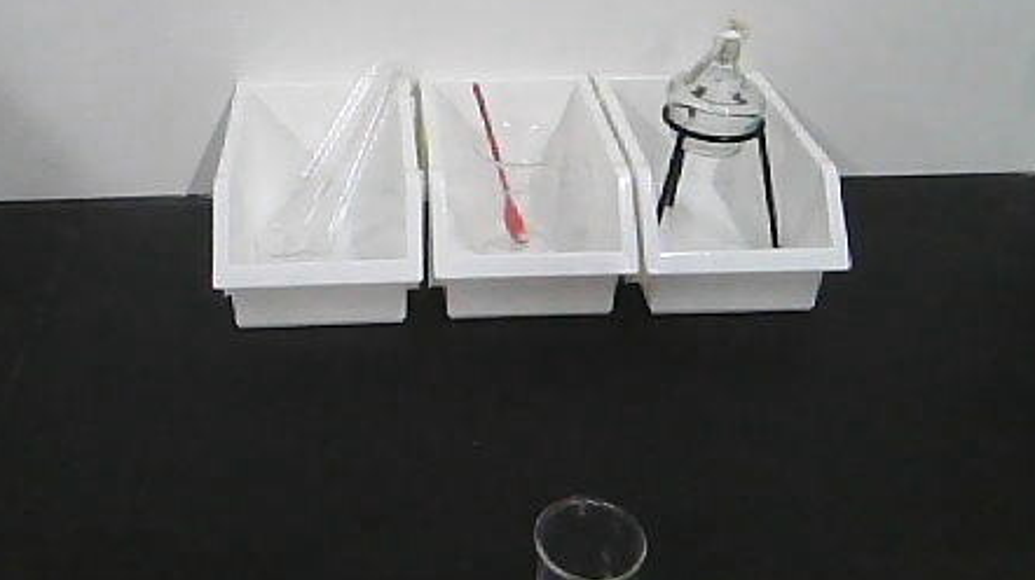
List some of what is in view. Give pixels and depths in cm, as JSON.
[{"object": "glass alcohol lamp", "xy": [717, 92], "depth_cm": 91.7}, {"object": "red glass dropper", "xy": [513, 213], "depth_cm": 98.4}, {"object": "small beaker in bin", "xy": [518, 190], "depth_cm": 99.7}, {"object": "black metal tripod stand", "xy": [670, 183], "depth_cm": 105.1}, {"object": "clear glass tubes", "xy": [328, 153], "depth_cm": 103.4}]
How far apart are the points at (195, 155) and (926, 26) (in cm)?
67.7
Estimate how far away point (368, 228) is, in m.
1.012
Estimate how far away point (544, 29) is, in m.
1.021
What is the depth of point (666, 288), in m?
0.879
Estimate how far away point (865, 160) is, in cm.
110.4
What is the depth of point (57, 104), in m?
1.021
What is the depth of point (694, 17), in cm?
102.4
